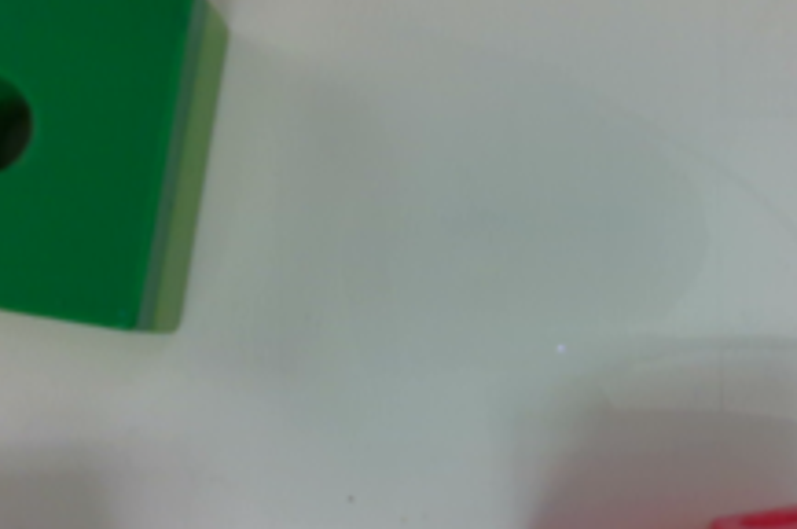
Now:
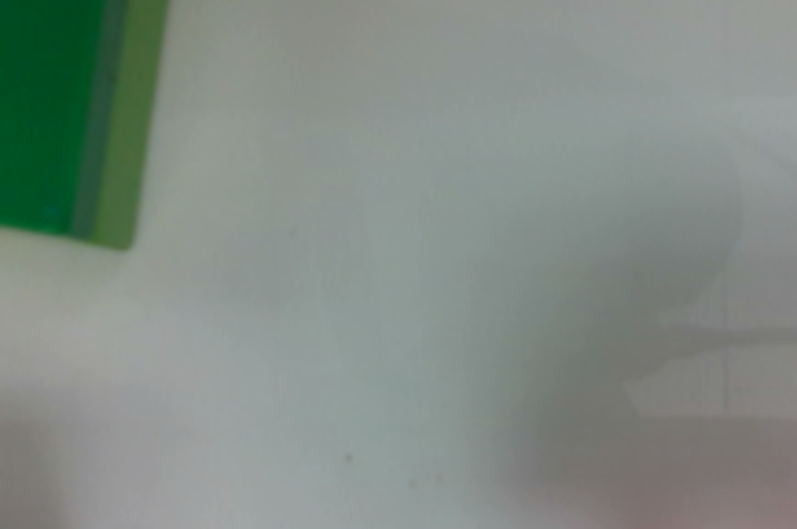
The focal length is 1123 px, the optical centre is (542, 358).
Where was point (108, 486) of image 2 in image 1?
[153, 525]
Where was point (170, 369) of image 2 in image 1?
[206, 429]
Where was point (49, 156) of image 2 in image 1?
[121, 270]
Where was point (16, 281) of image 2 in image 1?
[82, 356]
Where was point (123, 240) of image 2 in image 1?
[171, 324]
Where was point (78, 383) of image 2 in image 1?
[131, 440]
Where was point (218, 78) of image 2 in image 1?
[251, 193]
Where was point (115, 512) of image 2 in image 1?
out of view
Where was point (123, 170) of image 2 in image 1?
[174, 271]
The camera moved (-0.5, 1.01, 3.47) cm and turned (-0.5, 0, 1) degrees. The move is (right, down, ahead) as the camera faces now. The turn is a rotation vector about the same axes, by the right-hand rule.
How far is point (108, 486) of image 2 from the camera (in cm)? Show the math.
In image 1: (153, 525)
Lens distortion: small
Without the rotation = (153, 525) rotated by (0.5, 0, -1) degrees = (156, 522)
Disparity in x = 156 - 108 = 48 px
Pixels from centre = 156 - 542 = -386 px
Depth = (focal length * move right - pixels from centre * move ahead) / disparity = (1123 * (-0.5) - (-386) * 3.47) / 48 = (-561.5 - (-1339.42)) / 48 = 777.92 / 48 = 16.2 cm
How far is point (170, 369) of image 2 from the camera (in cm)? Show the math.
In image 1: (206, 429)
Lens distortion: small
Without the rotation = (206, 429) rotated by (0.5, 0, -1) degrees = (207, 425)
Disparity in y = 425 - 369 = 56 px
Pixels from centre = 425 - 358 = 67 px
Depth = (focal length * move down - pixels from centre * move ahead) / disparity = (1123 * 1.01 - 67 * 3.47) / 56 = (1134.23 - 232.49) / 56 = 901.74 / 56 = 16.1 cm
